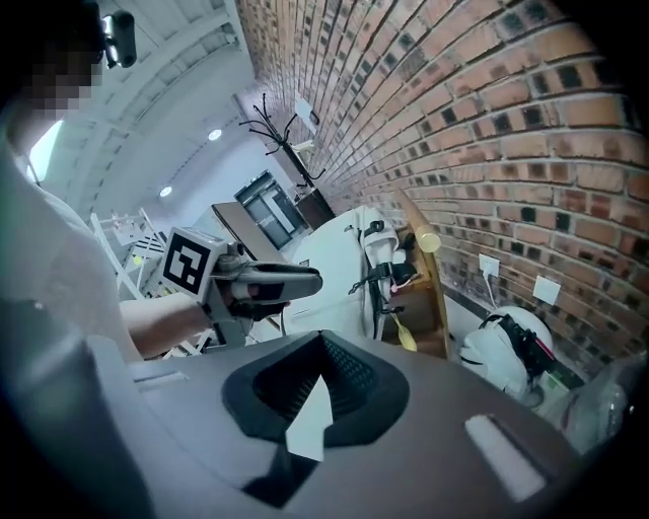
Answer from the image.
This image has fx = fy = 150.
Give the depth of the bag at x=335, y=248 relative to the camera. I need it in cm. around 39.6 cm
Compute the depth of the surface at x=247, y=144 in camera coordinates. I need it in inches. around 168.6 in
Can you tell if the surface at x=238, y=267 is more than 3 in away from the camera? yes
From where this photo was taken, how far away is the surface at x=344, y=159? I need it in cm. around 100.7 cm
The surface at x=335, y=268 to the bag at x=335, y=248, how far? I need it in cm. around 6.2 cm
